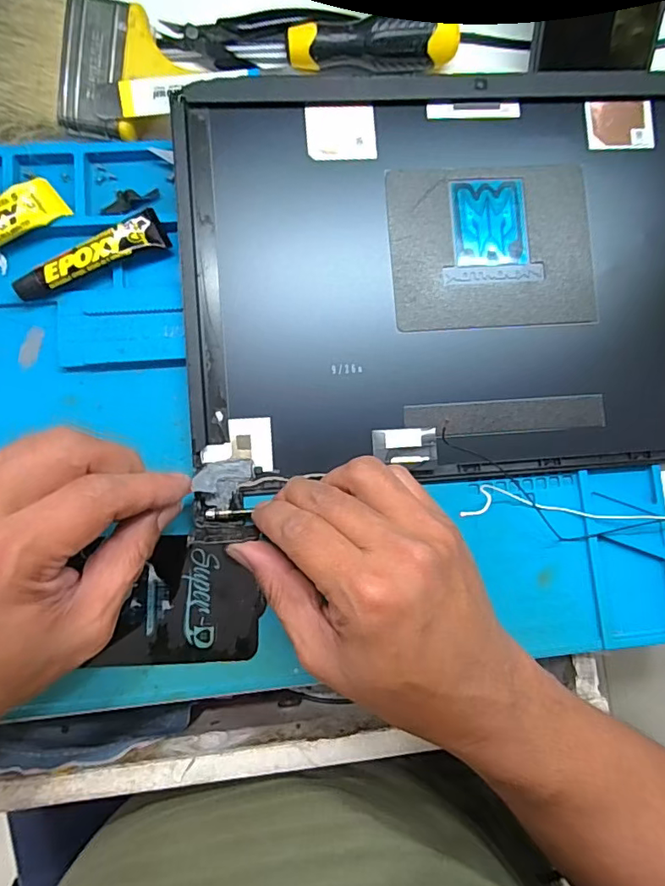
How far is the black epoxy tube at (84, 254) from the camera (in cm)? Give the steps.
Opposite edges: (16, 295), (161, 225)
Physical size: about 9.0 cm
Size in the image = sqrt((161 - 16)^2 + (295 - 225)^2) = 161 px
Focal length: about 510 px
Distance from the camera = focal length * physical size / size in the image = 510 * 9.0 / 161 = 28.5 cm
